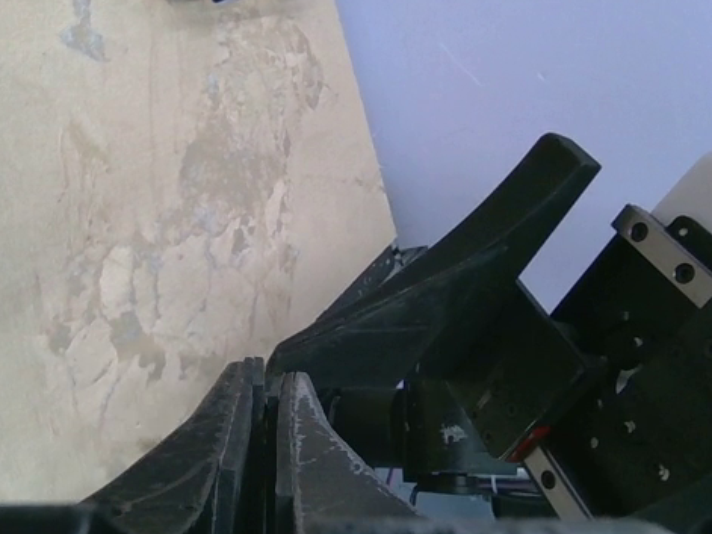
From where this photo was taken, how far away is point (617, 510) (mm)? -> approximately 203 millimetres
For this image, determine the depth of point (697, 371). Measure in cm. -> approximately 18.3 centimetres
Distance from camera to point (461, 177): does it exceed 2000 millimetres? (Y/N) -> N
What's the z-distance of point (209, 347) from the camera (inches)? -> approximately 16.7 inches
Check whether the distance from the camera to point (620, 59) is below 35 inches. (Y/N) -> Y
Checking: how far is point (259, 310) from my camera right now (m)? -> approximately 0.478 metres
